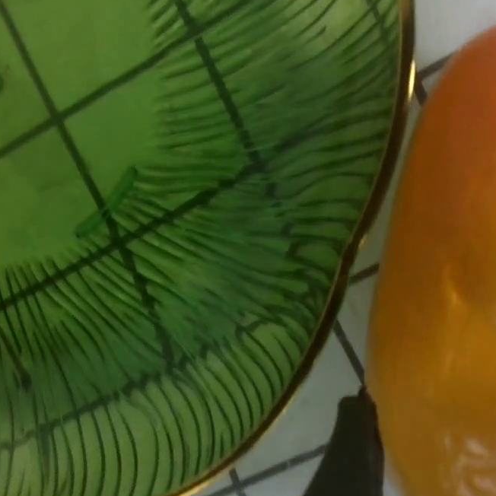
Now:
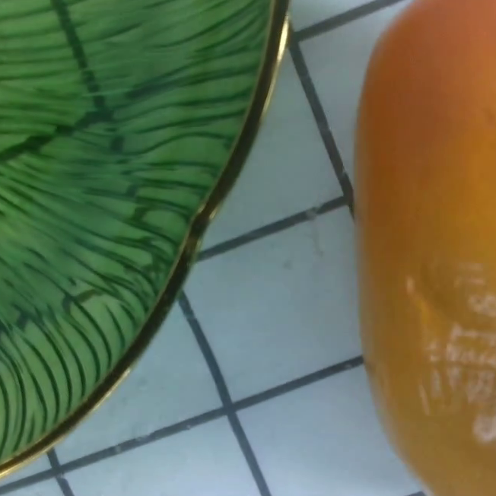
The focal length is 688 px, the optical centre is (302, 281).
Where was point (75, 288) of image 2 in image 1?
[245, 320]
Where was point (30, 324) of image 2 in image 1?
[210, 354]
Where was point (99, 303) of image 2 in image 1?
[266, 331]
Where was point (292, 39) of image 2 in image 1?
[417, 82]
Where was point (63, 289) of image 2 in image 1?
[235, 321]
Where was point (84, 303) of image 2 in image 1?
[253, 332]
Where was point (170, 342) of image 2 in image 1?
[329, 364]
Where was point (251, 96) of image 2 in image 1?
[387, 135]
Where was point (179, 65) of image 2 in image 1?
[321, 115]
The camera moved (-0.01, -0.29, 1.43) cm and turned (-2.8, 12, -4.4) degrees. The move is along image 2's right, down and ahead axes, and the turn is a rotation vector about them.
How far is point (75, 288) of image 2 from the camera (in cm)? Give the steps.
In image 1: (245, 320)
Lens distortion: small
Corrected for the turn = (245, 320) rotated by (2.8, -12, 4.4) degrees = (94, 277)
Parallax in x = 94 − 75 = 19 px
Pixels from centre = 94 − 302 = -208 px
Depth = (focal length × move right − pixels from centre × move ahead) / parallax = (688 × (-0.01) − (-208) × 1.43) / 19 = (-6.88 − (-297.44)) / 19 = 290.56 / 19 = 15.3 cm
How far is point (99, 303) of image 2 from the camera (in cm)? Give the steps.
In image 1: (266, 331)
Lens distortion: small
Corrected for the turn = (266, 331) rotated by (2.8, -12, 4.4) degrees = (115, 290)
Parallax in x = 115 − 99 = 16 px
Pixels from centre = 115 − 302 = -187 px
Depth = (focal length × move right − pixels from centre × move ahead) / parallax = (688 × (-0.01) − (-187) × 1.43) / 16 = (-6.88 − (-267.41)) / 16 = 260.53 / 16 = 16.3 cm
